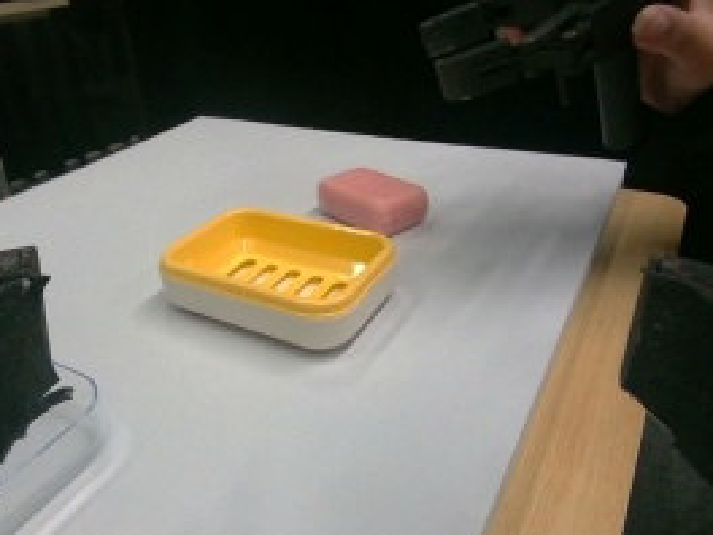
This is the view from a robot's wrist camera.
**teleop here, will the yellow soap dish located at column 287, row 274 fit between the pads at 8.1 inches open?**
yes

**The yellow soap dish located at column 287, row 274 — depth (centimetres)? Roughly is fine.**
39 centimetres

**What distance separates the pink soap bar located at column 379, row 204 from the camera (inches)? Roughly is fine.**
17 inches

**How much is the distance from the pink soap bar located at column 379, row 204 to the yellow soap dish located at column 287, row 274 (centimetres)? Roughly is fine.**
9 centimetres

